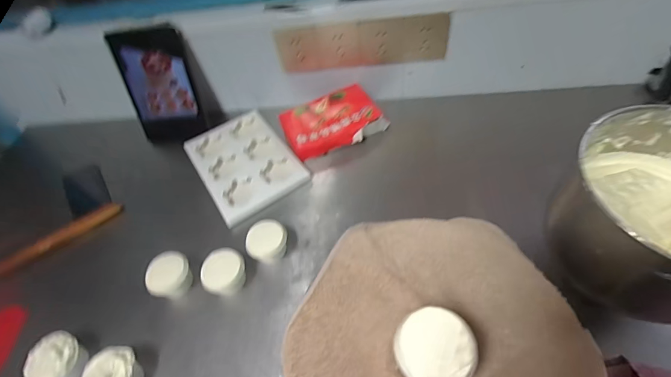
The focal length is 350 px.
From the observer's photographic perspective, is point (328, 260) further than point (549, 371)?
Yes

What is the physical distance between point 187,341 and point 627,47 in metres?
0.992

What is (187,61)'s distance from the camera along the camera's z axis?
700mm

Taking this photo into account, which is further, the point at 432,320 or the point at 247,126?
the point at 247,126

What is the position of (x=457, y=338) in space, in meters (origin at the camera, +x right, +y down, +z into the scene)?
(0.100, 0.123, 0.286)

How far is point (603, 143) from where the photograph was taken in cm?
45.7

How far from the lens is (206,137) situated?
753mm

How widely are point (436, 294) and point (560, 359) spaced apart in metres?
0.125

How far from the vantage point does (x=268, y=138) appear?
2.411ft

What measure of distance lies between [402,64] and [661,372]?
0.619m

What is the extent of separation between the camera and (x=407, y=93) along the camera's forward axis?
779 millimetres

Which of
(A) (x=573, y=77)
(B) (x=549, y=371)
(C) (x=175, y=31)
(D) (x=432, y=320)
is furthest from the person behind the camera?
(A) (x=573, y=77)

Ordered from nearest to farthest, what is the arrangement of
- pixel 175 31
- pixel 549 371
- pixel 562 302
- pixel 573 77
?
pixel 549 371
pixel 562 302
pixel 175 31
pixel 573 77

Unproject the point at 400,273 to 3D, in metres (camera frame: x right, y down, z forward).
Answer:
(0.076, 0.099, 0.406)

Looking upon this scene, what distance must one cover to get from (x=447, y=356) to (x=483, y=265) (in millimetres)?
158

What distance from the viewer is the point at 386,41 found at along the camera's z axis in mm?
689

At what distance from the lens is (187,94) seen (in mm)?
727

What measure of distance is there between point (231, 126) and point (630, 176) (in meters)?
0.695

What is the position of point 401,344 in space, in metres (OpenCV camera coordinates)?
(0.056, 0.132, 0.294)

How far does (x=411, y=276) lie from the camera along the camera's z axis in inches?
15.88

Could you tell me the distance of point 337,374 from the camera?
353mm

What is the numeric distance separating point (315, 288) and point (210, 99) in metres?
0.546

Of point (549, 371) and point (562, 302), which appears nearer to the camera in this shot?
point (549, 371)
